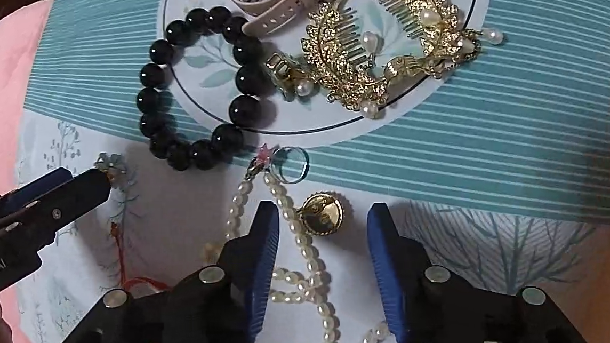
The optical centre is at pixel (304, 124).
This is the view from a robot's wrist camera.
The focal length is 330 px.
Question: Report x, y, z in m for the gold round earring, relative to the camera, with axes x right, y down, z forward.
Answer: (0.002, 0.035, 0.139)

